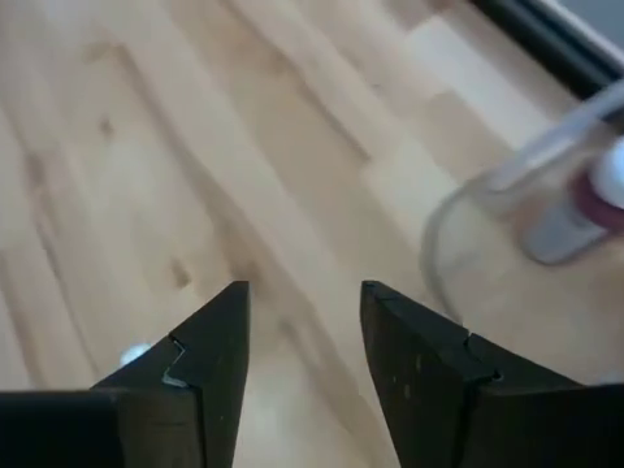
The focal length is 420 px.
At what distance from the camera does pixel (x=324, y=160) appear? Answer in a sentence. From the lens, pixel (x=324, y=160) is about 0.293m away.
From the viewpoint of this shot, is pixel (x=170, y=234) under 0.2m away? No
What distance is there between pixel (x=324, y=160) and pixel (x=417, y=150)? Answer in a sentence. Between pixel (x=324, y=160) and pixel (x=417, y=150), the distance is 0.062m.
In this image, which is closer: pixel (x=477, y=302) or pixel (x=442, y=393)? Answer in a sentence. Of the two, pixel (x=477, y=302) and pixel (x=442, y=393), the one nearest the camera is pixel (x=442, y=393).
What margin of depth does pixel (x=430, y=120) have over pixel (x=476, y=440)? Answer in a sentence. The depth of pixel (x=430, y=120) exceeds that of pixel (x=476, y=440) by 0.228m.
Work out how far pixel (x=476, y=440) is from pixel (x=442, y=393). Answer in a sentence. Pixel (x=476, y=440) and pixel (x=442, y=393) are 0.009m apart.
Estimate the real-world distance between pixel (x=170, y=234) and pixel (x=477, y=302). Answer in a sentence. The distance from pixel (x=170, y=234) to pixel (x=477, y=302) is 0.202m.
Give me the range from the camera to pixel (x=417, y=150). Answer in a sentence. Pixel (x=417, y=150) has a depth from the camera of 0.287m.
